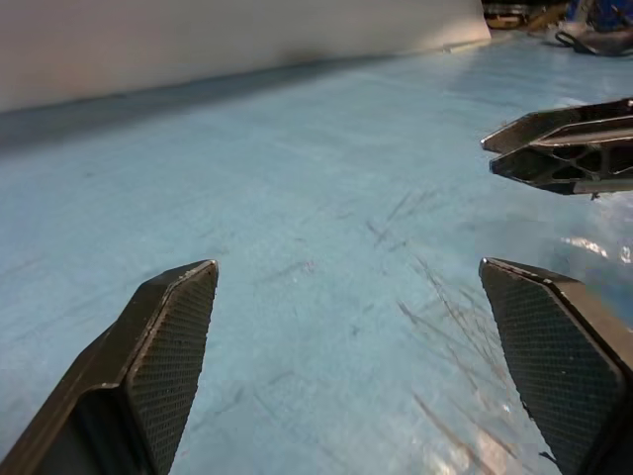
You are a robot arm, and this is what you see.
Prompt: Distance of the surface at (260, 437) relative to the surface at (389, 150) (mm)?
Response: 311

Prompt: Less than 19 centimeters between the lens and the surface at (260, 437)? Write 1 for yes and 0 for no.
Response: 1

